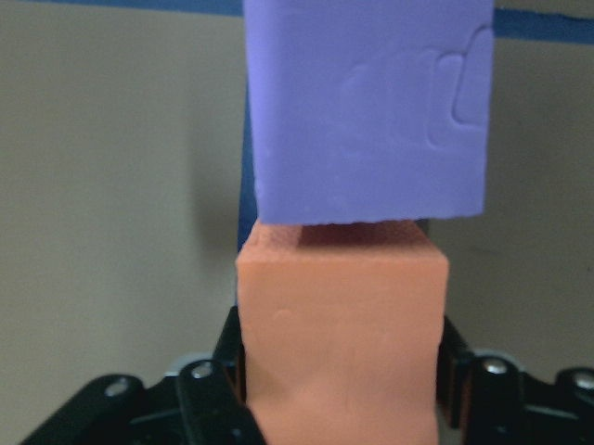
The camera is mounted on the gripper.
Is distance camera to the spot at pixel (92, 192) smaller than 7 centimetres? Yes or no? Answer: No
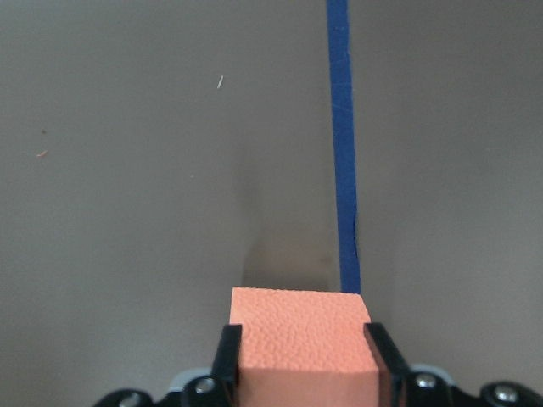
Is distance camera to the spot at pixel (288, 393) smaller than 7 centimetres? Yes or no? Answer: No
